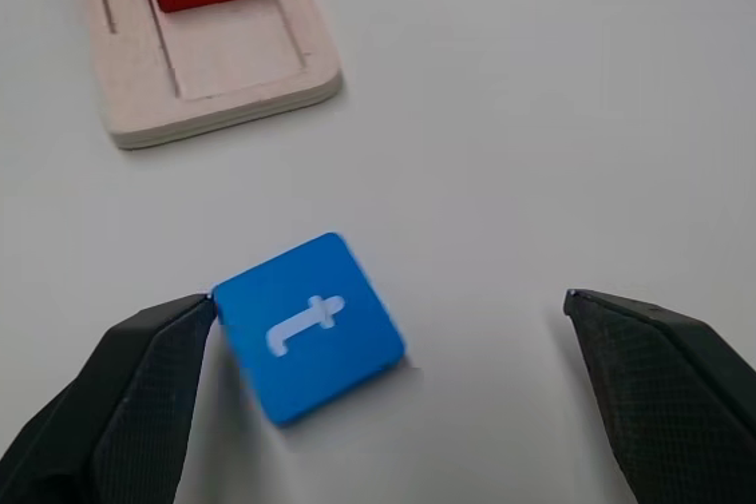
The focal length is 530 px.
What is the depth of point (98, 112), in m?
0.135
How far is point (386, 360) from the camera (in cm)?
9.9
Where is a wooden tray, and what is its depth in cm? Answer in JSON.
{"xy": [181, 74], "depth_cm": 13.6}
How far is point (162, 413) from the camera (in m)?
0.074
